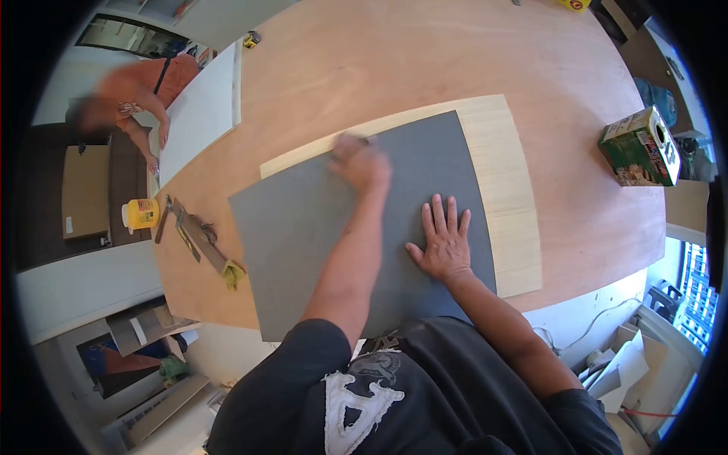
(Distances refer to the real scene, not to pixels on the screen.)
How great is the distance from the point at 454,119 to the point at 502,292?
409 millimetres

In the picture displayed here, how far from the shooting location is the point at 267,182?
0.601 metres

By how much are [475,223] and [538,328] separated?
4.300 ft

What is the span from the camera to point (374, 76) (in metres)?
0.503

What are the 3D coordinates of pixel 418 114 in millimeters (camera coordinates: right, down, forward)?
(106, -260, 454)

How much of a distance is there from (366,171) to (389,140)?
0.292ft

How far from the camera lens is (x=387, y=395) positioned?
0.189 meters

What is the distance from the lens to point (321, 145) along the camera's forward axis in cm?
53.6

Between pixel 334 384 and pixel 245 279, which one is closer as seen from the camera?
pixel 334 384

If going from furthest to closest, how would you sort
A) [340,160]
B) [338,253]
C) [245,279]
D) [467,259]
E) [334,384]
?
[245,279], [340,160], [467,259], [338,253], [334,384]

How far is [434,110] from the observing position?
0.446m

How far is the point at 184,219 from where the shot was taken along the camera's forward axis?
74.9 cm

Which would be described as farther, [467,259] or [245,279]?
[245,279]

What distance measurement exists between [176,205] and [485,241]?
46.67 inches

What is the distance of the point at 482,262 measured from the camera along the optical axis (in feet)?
1.586

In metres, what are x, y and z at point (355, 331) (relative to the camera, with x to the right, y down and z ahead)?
(-0.020, 0.139, 0.312)

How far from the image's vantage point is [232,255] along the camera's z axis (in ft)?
2.304

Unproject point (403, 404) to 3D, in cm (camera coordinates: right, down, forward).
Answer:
(3.3, 16.6, 18.1)

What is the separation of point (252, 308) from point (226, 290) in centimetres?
13.2

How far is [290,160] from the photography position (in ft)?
1.851

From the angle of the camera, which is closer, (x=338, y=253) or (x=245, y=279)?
(x=338, y=253)

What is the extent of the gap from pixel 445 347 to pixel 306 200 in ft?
1.486

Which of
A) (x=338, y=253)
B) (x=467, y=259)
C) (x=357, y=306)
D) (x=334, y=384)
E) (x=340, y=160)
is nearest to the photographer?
(x=334, y=384)
